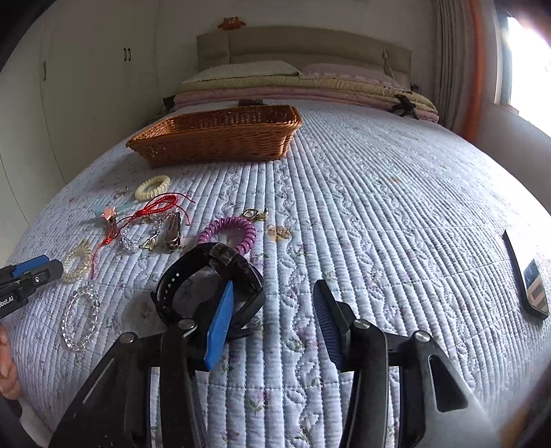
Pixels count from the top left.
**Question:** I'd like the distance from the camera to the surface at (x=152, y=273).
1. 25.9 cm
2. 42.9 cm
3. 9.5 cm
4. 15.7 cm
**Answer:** 4

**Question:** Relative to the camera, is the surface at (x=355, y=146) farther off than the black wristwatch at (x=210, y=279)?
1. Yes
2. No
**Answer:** 1

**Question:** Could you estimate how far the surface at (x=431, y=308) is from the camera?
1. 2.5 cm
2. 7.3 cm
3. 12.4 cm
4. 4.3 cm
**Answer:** 3

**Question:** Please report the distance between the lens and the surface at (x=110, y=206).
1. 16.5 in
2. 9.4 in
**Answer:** 2

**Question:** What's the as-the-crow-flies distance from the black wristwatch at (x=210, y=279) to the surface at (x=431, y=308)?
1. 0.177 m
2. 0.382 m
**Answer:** 1

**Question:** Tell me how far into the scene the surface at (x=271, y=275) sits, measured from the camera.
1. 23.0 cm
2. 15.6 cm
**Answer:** 2

